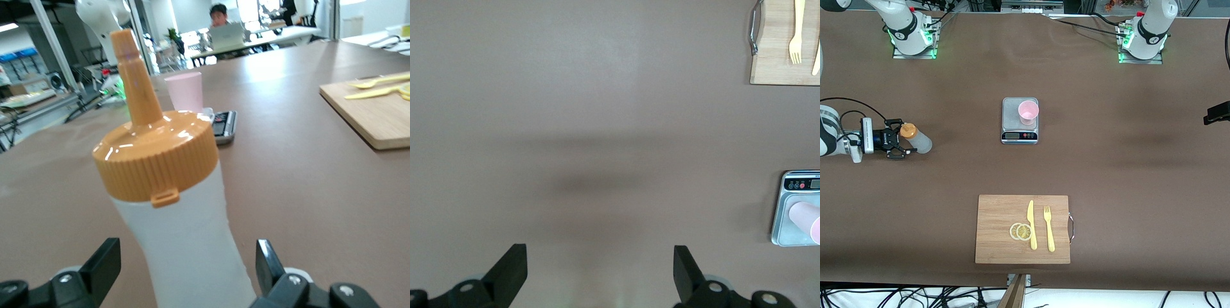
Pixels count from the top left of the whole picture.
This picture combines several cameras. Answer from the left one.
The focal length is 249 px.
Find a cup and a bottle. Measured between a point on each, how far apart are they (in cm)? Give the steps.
Cup: pixel (184, 92), depth ≈ 49.5 cm
Bottle: pixel (176, 211), depth ≈ 9.2 cm
Gap in the image plane ≈ 15.0 cm
Depth gap = 49.5 − 9.2 = 40.3 cm
Total distance = √(gap in the image plane² + depth gap²) = √(15.0² + 40.3²) = 43.0 cm
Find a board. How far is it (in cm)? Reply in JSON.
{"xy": [371, 112], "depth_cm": 42.1}
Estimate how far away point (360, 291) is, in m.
0.095
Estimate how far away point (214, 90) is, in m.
0.869
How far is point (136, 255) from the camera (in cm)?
26.1
